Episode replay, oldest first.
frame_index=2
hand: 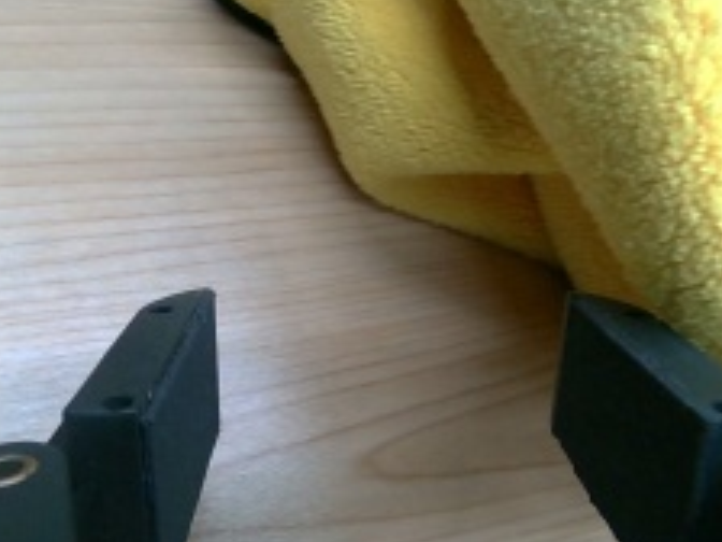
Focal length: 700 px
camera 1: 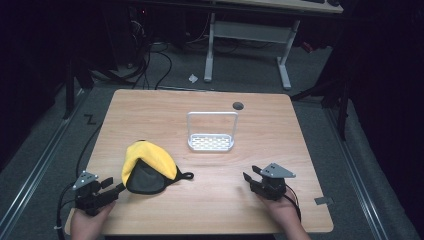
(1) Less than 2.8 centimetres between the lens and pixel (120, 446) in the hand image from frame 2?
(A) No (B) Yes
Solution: (A)
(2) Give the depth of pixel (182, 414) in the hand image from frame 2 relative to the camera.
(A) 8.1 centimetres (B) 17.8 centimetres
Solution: (A)
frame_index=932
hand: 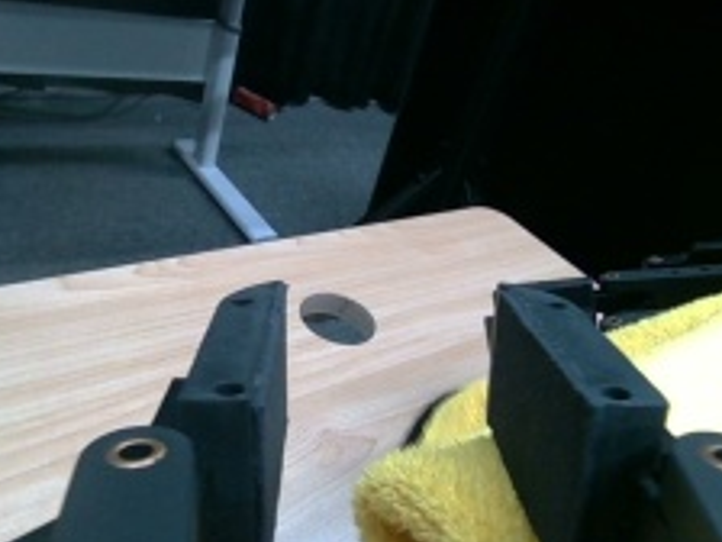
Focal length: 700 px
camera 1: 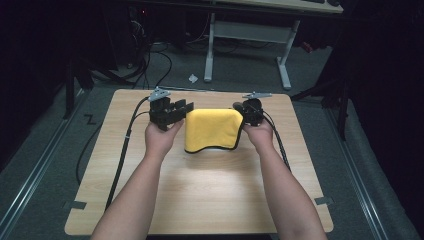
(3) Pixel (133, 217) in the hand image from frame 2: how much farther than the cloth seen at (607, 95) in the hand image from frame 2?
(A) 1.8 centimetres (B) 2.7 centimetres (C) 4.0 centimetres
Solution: (C)
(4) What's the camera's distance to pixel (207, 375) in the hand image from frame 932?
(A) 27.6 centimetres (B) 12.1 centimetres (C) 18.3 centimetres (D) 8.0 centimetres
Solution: (D)
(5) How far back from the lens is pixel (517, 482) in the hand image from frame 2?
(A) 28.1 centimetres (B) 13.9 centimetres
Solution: (B)
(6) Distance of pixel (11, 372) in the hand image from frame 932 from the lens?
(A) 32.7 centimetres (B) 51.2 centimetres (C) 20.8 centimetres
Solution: (A)
